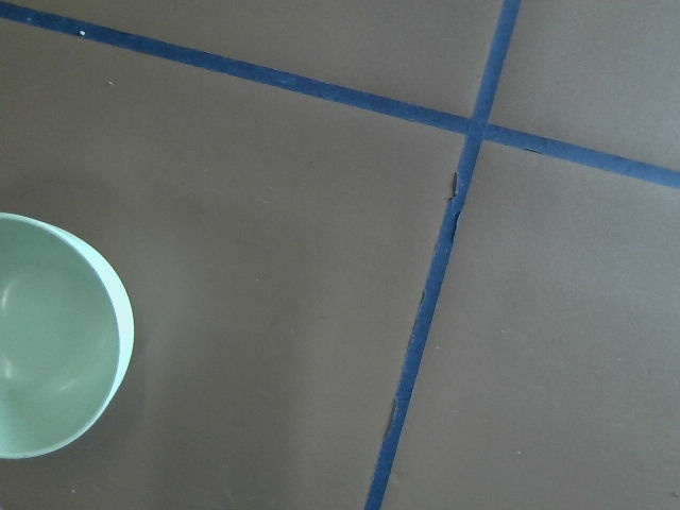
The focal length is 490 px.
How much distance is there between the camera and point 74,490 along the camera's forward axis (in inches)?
12.92

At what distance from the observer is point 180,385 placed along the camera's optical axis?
0.320m

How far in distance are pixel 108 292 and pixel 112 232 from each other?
61 millimetres

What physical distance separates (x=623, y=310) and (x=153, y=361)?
0.301m

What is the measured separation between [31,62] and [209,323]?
0.199 m

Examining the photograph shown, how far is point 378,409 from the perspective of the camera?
0.317 meters

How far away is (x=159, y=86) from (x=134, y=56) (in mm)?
24

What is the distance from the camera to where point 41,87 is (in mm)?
308

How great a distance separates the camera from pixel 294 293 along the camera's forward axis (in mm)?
313

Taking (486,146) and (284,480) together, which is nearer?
(486,146)

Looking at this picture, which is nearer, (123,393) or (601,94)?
(601,94)

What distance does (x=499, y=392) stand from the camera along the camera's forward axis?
313 millimetres

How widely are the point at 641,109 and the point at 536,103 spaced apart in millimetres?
64

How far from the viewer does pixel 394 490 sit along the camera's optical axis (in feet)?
1.052

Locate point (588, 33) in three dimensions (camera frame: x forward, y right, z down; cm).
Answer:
(29.4, 14.8, -13.2)

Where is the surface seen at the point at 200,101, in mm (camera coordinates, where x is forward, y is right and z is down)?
(305, -88, -94)

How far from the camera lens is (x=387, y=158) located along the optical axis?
0.304 m

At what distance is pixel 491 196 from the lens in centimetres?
30.4

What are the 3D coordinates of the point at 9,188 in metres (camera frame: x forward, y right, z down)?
(0.314, -0.213, -0.042)

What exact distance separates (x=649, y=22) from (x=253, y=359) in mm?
319

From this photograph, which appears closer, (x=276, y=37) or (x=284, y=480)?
(x=276, y=37)
